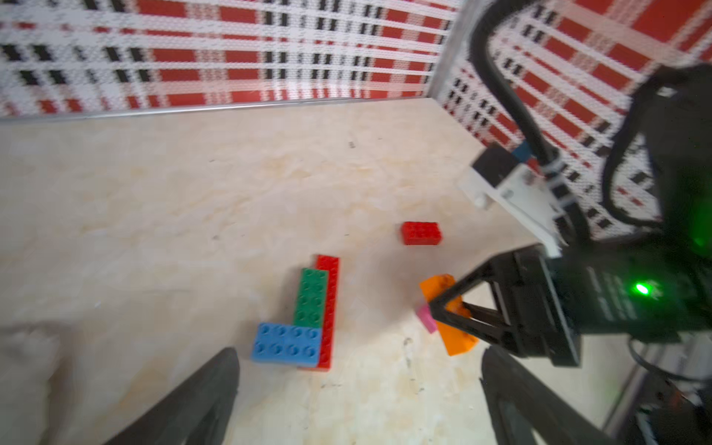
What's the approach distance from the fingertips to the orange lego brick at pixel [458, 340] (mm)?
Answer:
86 millimetres
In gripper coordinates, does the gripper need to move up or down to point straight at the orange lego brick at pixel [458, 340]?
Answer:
Down
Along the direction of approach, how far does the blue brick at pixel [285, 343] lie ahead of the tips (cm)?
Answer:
10.6 centimetres
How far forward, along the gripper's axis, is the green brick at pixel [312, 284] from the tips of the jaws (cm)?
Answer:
16.4 centimetres
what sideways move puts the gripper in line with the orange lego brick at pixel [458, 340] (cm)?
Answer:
Right by 8.5 centimetres
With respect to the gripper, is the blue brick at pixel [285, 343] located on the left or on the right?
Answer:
Left
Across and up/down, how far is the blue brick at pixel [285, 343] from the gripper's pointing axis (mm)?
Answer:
Left by 73 millimetres / down by 125 millimetres
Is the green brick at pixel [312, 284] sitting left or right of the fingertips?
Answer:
Left
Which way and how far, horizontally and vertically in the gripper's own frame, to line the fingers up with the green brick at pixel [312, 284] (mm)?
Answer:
Left by 54 millimetres / down by 105 millimetres
